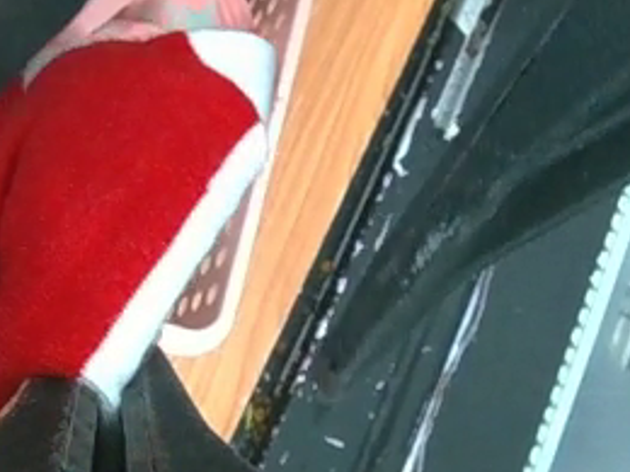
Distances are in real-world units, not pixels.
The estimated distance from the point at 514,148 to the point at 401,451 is 37.3 cm.
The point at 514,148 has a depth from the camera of 13.0 cm.
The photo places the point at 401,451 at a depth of 48.7 cm.
